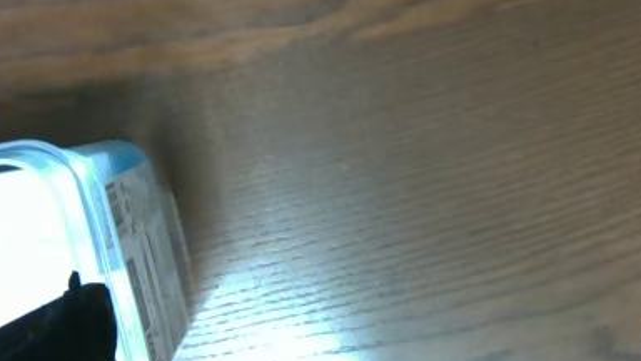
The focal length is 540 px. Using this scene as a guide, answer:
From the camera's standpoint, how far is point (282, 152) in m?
0.281

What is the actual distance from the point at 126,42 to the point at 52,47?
3.6 centimetres

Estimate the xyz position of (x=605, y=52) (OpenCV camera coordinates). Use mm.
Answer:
(148, -66, 262)

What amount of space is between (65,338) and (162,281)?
0.178 meters

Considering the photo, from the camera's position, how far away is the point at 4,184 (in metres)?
0.229

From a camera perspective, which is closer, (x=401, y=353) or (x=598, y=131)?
(x=598, y=131)

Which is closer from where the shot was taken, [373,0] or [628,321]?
[373,0]

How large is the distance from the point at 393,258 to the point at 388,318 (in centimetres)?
3.3

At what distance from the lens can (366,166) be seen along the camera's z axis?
0.280m

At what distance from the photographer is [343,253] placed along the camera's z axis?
29.0 cm

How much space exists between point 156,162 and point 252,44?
0.078m

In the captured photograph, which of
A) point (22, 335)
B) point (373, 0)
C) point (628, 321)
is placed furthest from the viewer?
point (628, 321)

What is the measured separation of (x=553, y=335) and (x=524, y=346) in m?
0.017

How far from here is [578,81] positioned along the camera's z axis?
26.5 cm

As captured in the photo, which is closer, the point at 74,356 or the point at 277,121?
the point at 74,356

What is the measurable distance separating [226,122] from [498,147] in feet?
0.461

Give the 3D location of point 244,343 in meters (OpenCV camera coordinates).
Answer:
(-0.039, 0.086, 0.302)

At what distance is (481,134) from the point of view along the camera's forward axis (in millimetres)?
273

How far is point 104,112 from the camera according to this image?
0.282m

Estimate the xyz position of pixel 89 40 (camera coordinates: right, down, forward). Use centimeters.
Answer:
(-11.3, -6.9, 27.6)

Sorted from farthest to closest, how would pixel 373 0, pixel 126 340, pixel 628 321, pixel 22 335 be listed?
1. pixel 628 321
2. pixel 373 0
3. pixel 126 340
4. pixel 22 335

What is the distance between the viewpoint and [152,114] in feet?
0.923

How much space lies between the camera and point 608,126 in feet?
0.882
